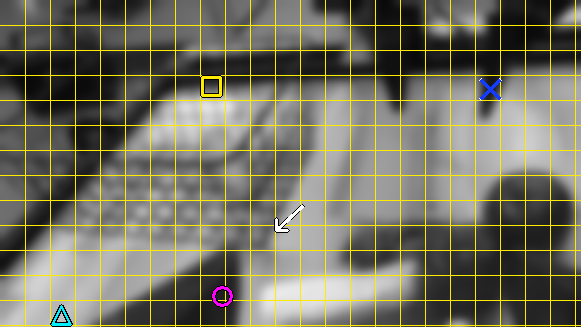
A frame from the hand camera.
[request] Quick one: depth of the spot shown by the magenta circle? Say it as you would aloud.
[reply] Ninety-two millimetres
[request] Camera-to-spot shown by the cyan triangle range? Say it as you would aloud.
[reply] Four hundred fifty-eight millimetres
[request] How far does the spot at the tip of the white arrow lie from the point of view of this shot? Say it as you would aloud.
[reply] Four hundred eighty millimetres
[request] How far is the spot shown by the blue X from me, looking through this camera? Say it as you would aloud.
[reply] Three hundred thirty-two millimetres
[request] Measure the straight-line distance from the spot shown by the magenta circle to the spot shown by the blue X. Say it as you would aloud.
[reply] Two hundred ninety-one millimetres
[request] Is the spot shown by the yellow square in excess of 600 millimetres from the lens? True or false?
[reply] True
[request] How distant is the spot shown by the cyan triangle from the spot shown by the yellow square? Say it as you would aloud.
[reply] Four hundred eight millimetres
